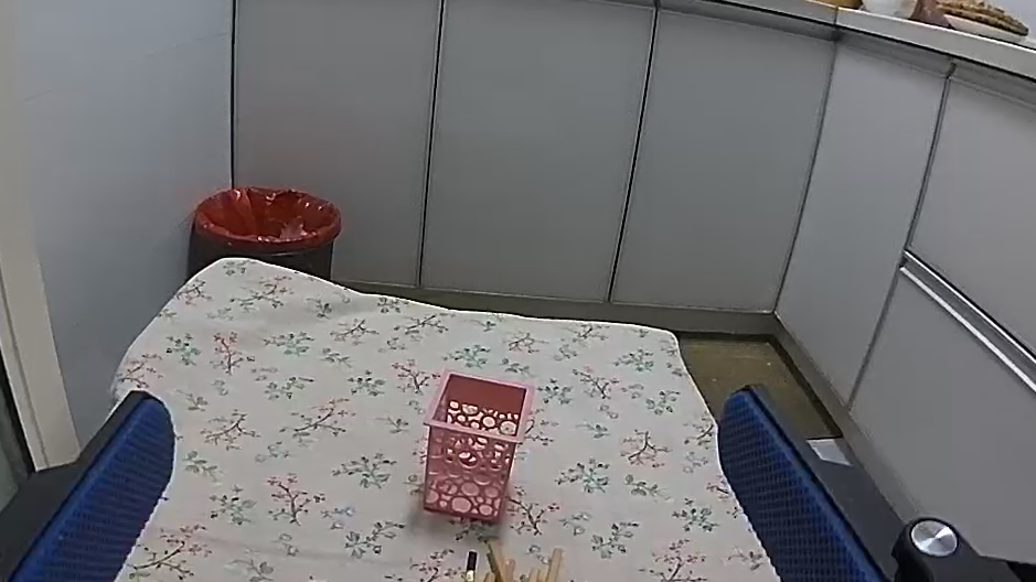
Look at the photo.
[request] Point to a pink perforated holder.
[reply] (476, 451)
